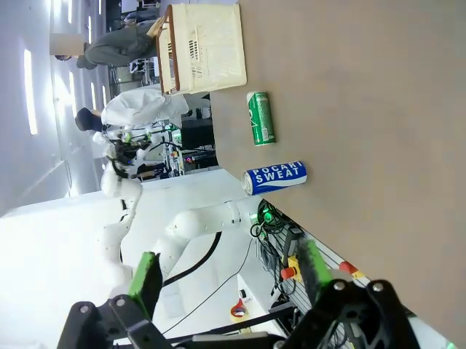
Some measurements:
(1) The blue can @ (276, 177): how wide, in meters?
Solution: 0.051 meters.
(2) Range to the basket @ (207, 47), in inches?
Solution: 25.4 inches.
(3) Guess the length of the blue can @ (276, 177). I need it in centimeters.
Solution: 13.8 centimeters.
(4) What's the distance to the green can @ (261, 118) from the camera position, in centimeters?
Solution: 61.1 centimeters.
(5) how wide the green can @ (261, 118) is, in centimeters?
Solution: 5.6 centimeters.
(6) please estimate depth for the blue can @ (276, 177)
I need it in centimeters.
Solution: 51.3 centimeters.
